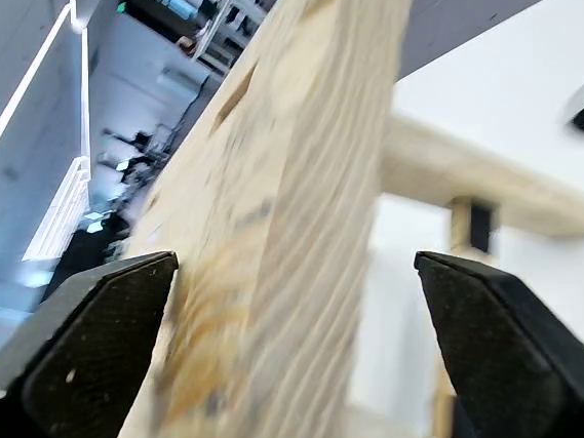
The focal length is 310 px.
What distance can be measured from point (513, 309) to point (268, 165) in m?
0.059

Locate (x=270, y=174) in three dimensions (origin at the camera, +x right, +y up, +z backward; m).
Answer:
(-0.005, 0.010, -0.072)

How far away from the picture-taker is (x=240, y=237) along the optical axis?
0.237ft

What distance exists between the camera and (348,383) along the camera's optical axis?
6.3cm

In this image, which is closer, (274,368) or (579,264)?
(274,368)

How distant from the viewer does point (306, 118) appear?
72 mm

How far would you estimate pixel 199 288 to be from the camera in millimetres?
82

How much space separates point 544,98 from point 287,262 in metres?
0.324

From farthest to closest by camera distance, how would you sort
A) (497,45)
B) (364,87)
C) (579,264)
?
(497,45) > (579,264) > (364,87)

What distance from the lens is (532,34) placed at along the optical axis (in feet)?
1.002

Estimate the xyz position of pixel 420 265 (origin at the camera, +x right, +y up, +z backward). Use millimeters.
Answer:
(42, -15, -99)

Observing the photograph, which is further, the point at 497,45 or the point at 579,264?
the point at 497,45

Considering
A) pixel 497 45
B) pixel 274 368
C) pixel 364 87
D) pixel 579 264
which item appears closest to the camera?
pixel 274 368

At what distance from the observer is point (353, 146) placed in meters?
0.074

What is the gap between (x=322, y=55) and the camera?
7.7 centimetres

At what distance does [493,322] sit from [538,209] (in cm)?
15.6

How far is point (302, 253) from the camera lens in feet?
0.213

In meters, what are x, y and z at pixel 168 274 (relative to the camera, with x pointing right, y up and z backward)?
(-0.037, -0.017, -0.093)

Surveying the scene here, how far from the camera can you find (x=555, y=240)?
225 millimetres

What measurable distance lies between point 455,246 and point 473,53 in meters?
0.303

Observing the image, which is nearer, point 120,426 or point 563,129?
point 120,426
